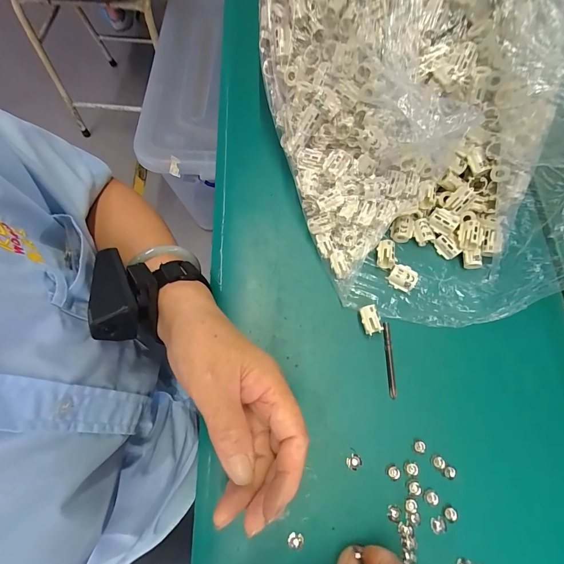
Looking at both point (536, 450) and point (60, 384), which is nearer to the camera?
point (60, 384)

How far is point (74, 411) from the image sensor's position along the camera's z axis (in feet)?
0.691

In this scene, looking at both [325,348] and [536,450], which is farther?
[536,450]

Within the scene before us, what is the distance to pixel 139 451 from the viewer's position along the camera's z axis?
12.54 inches

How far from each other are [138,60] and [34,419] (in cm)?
163.8

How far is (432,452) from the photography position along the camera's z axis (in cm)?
23.4

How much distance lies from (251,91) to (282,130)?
0.449 feet

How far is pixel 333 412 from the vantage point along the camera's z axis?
0.244 m

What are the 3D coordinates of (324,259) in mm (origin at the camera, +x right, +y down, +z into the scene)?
(37, -19, 276)

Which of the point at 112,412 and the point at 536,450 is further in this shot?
the point at 536,450

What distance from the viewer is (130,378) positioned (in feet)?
0.850

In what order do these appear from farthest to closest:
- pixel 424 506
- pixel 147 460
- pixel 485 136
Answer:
pixel 147 460 → pixel 485 136 → pixel 424 506

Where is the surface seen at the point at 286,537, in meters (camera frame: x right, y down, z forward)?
(0.003, 0.174, 0.219)

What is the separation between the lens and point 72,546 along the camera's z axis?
0.637 feet

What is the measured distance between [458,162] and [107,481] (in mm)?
373

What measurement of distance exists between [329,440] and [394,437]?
4.9cm

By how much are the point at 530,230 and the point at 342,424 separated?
7.99 inches

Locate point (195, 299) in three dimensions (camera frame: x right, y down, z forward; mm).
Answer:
(-61, 12, 226)

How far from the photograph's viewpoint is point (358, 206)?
0.868ft

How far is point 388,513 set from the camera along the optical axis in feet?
0.732

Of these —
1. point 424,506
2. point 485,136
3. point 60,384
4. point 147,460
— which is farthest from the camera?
point 147,460

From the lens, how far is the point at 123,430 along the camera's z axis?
0.246 meters

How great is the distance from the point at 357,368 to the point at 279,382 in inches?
3.36
